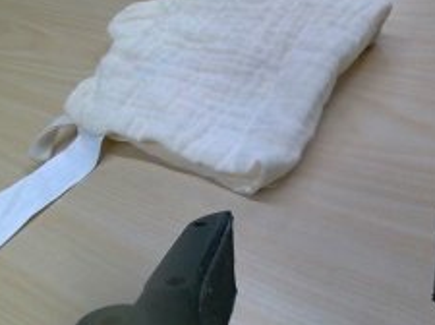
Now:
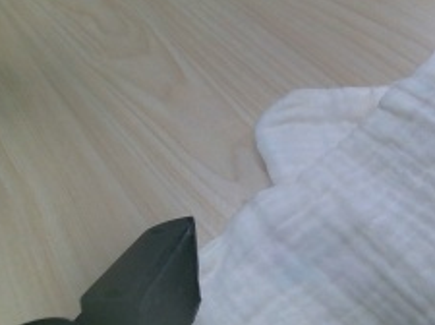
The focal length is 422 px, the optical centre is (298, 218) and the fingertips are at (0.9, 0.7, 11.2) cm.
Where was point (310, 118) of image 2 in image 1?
[147, 16]
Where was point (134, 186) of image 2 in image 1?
[19, 96]
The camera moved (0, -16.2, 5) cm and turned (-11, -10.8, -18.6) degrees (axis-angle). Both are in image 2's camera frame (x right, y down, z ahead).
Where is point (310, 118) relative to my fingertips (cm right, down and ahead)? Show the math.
In image 1: (147, 16)
Lens distortion: small
With the camera's turn undone = (147, 16) rotated by (11, 10.8, 18.6) degrees = (309, -114)
Disparity in y = -114 − 118 = -232 px
Pixels from centre = -114 − 218 = -332 px
Depth = (focal length × move down − pixels from centre × move ahead) / disparity = (422 × (-16.2) − (-332) × 5) / (-232) = (-6836.4 − (-1660)) / (-232) = -5176.4 / (-232) = 22.3 cm
Right of the camera = (x − centre x) × depth / focal length = (310 − 298) × 22.3 / 422 = 0.6 cm
Down from the camera = (y − centre y) × depth / focal length = (118 − 218) × 22.3 / 422 = -5.3 cm
Offset = (right, down, depth) − fingertips = (0.6, -5.3, 22.3) − (0.9, 0.7, 11.2) = (-0.3, -6.0, 11.1) cm
Would the fingertips close on that exact spot? no
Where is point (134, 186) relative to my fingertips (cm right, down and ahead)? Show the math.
In image 1: (19, 96)
Lens distortion: small
With the camera's turn undone = (19, 96) rotated by (11, 10.8, 18.6) degrees = (165, -54)
Disparity in y = -54 − 186 = -240 px
Pixels from centre = -54 − 218 = -272 px
Depth = (focal length × move down − pixels from centre × move ahead) / disparity = (422 × (-16.2) − (-272) × 5) / (-240) = (-6836.4 − (-1360)) / (-240) = -5476.4 / (-240) = 22.8 cm
Right of the camera = (x − centre x) × depth / focal length = (134 − 298) × 22.8 / 422 = -8.9 cm
Down from the camera = (y − centre y) × depth / focal length = (186 − 218) × 22.8 / 422 = -1.7 cm
Offset = (right, down, depth) − fingertips = (-8.9, -1.7, 22.8) − (0.9, 0.7, 11.2) = (-9.8, -2.4, 11.6) cm
Would the fingertips close on that exact spot? no
